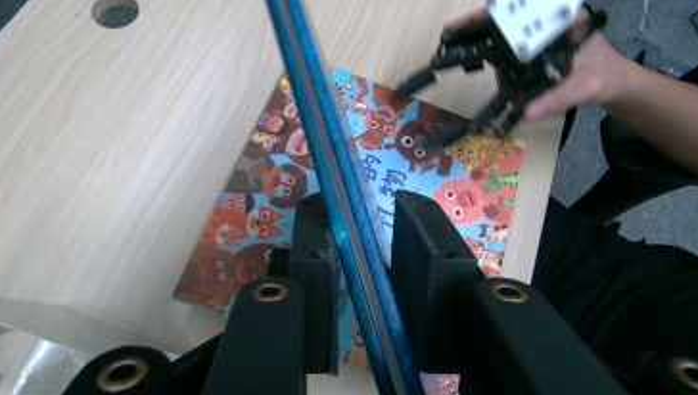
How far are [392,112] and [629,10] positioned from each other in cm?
157.2

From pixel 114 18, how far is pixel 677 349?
0.671 metres

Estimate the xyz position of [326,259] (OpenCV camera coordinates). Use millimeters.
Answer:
(-4, 12, 79)

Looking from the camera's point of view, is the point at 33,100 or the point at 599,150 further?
the point at 599,150

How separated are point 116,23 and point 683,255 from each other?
729 millimetres

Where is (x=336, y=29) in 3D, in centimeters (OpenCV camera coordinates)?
(-1.5, -19.5, 48.4)

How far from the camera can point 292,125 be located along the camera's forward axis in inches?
15.65

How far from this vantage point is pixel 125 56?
1.401 feet

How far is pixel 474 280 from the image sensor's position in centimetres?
7.8

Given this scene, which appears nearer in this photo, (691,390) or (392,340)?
(691,390)

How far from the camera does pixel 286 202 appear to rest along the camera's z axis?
1.210 ft

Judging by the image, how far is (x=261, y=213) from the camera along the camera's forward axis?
36.1cm

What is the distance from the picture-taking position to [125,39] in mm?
434

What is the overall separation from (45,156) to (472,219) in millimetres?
408

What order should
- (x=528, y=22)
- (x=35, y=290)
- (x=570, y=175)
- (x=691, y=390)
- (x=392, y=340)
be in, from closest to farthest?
(x=691, y=390) → (x=392, y=340) → (x=528, y=22) → (x=35, y=290) → (x=570, y=175)

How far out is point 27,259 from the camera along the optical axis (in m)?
0.347

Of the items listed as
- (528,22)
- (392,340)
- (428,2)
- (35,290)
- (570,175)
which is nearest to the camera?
(392,340)

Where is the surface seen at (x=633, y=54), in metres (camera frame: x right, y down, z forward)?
(0.969, -0.488, 1.461)

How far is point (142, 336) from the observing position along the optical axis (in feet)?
1.124

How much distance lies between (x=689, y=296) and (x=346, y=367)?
0.367m

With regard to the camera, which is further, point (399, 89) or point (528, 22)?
point (399, 89)

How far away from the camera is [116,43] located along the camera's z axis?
1.410 feet

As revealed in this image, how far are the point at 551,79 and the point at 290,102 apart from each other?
0.228 meters
